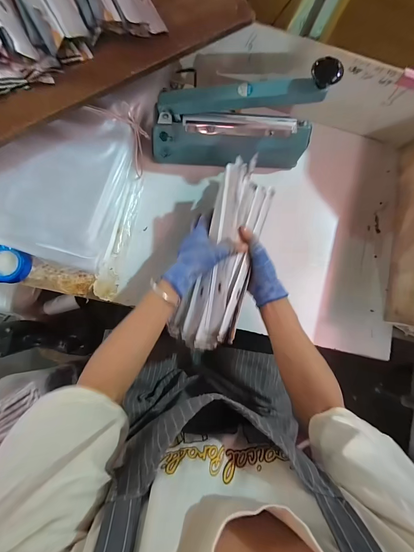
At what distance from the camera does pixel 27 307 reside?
600 mm

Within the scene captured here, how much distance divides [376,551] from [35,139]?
60.0cm

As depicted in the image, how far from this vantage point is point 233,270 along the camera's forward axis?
0.388 m

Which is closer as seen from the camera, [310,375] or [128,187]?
[310,375]

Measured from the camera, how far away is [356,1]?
2.904ft

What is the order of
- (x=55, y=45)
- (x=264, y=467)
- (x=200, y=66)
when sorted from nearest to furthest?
(x=264, y=467), (x=55, y=45), (x=200, y=66)

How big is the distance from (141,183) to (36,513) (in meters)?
0.477

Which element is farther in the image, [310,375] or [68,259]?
[68,259]

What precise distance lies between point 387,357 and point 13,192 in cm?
77.2

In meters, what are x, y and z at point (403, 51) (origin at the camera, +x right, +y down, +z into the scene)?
(0.742, -0.850, 0.889)

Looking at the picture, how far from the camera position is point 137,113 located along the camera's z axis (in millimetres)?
425

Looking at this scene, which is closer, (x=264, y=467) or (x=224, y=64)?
(x=264, y=467)

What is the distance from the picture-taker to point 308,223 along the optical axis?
0.533 metres

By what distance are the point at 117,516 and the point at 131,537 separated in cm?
1.6

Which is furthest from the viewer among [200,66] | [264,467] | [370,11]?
[370,11]

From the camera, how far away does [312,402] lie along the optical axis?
13.42 inches

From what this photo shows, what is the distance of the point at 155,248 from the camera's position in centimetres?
47.1

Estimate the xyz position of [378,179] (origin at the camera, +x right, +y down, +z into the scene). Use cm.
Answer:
(40.3, -22.8, 56.0)

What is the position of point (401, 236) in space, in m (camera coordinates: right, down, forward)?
(0.429, -0.088, 0.527)

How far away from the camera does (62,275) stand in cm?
44.7

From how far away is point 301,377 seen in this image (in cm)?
35.2

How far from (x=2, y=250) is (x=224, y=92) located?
464 mm

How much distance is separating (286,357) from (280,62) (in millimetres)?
534
